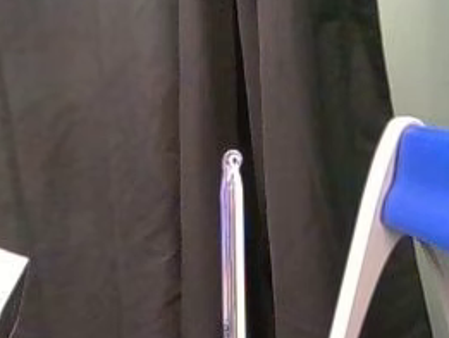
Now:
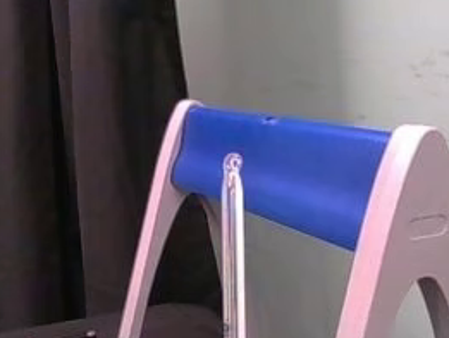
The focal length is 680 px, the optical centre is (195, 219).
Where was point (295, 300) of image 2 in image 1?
out of view
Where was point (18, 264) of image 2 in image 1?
[204, 289]
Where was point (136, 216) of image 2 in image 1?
[333, 241]
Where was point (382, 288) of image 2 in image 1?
out of view
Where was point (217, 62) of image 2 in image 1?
[424, 61]
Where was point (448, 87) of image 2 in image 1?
out of view
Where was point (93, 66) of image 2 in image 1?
[284, 75]
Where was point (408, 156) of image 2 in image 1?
out of view
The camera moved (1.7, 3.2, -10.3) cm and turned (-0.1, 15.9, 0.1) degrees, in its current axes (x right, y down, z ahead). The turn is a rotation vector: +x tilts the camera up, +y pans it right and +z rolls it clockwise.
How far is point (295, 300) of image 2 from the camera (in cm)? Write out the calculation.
In image 1: out of view, so can't triangulate
Estimated depth ≈ 119.8 cm
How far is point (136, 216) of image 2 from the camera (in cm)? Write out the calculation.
In image 1: (333, 241)
Lens distortion: small
Without the rotation = (333, 241) rotated by (0.1, -15.9, -0.1) degrees = (142, 239)
Parallax in y = 239 − 216 = 23 px
Pixels from centre = 239 − 219 = 20 px
Depth = (focal length × move down − pixels from centre × move ahead) ÷ parallax = (680 × 3.2 − 20 × (-10.3)) ÷ 23 = (2176 − (-206)) ÷ 23 = 2382 ÷ 23 = 103.6 cm
